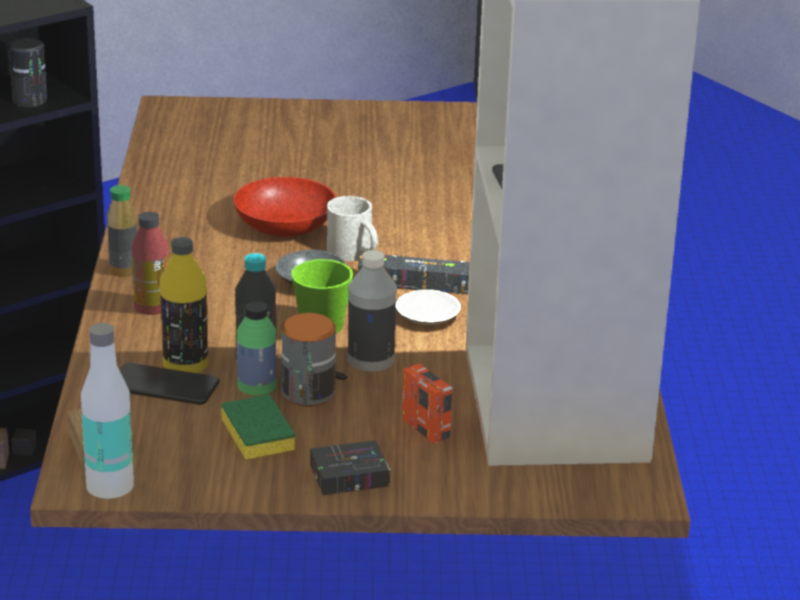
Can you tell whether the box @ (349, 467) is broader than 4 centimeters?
yes

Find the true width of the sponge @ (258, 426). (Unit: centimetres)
It measures about 8 centimeters.

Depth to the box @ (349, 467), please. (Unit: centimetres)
About 255 centimeters from the camera.

